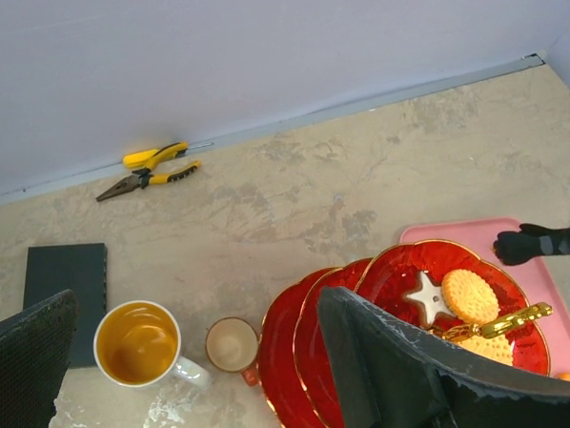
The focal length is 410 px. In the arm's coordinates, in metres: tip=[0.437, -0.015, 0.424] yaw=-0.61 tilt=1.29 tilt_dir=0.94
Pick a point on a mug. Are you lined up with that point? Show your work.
Mug: at (137, 337)
Spot straight below the gripper: (195, 383)
Error right in the image ≈ -0.071 m
Error up in the image ≈ 0.056 m
Image right, in the arm's axes = (cos(yaw), sin(yaw)) = (cos(-0.61), sin(-0.61)) = (0.820, -0.573)
Image up, in the arm's axes = (-sin(yaw), cos(yaw)) = (0.573, 0.820)
Move = error right * image right + error up * image up = -0.071 * (0.820, -0.573) + 0.056 * (0.573, 0.820) = (-0.026, 0.087) m
New position = tip + move = (0.437, -0.015) + (-0.026, 0.087) = (0.411, 0.072) m
Distance to move = sqrt((-0.026)^2 + 0.087^2) = 0.091 m
Lined up (within 0.02 m)? 0.091 >= 0.02, so no
